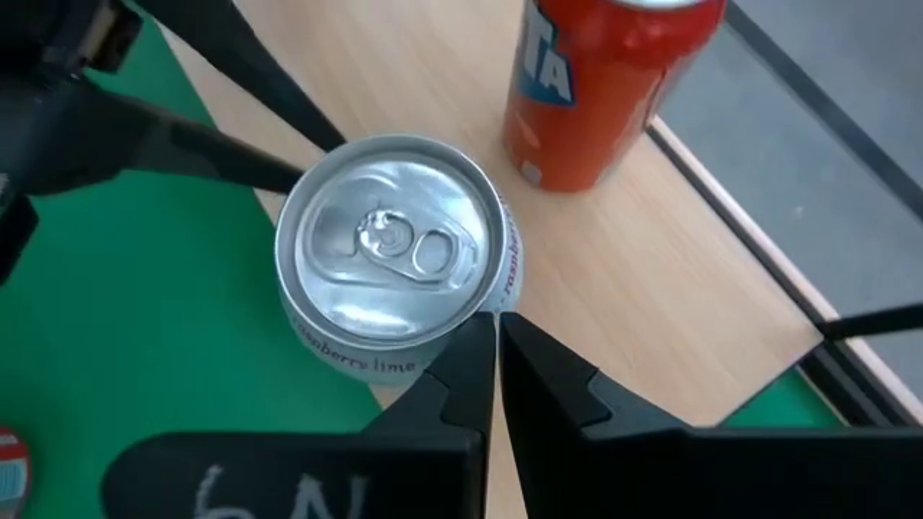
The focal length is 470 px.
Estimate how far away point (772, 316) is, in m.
0.230
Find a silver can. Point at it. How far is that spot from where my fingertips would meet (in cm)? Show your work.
Where the fingertips would meet: at (504, 339), depth ≈ 10.9 cm
Silver can: at (398, 240), depth ≈ 11.4 cm
Forward = object depth - fingertip depth = 11.4 - 10.9 = 0.5 cm
Right of the fingertips ≈ -2.5 cm
Down from the fingertips ≈ -2.3 cm
Distance = √(forward² + right² + down²) = √(0.5² + (-2.5)² + (-2.3)²) = 3.4 cm
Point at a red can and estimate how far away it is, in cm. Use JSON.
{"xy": [607, 51], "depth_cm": 14.7}
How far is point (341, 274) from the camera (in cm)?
11.1
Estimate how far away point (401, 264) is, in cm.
11.2
